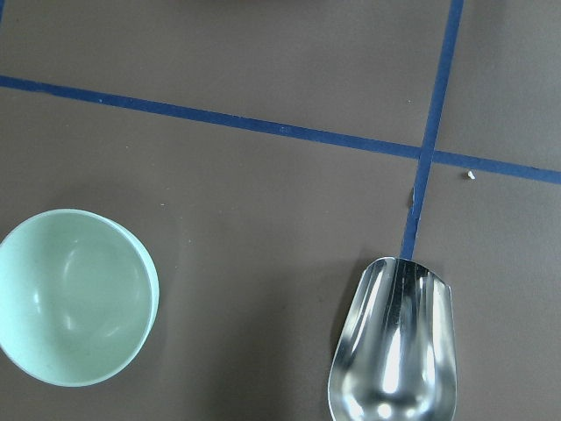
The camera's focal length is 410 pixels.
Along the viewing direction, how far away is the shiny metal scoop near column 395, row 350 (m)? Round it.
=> I'd estimate 0.32 m.
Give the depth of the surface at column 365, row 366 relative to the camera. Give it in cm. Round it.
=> About 32 cm.
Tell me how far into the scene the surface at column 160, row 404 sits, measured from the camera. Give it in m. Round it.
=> Roughly 0.36 m.
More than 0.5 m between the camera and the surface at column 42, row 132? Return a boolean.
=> False
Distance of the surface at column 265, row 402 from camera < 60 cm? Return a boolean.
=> True
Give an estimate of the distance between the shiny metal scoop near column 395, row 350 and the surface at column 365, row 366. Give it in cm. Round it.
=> Best guess: 3 cm.
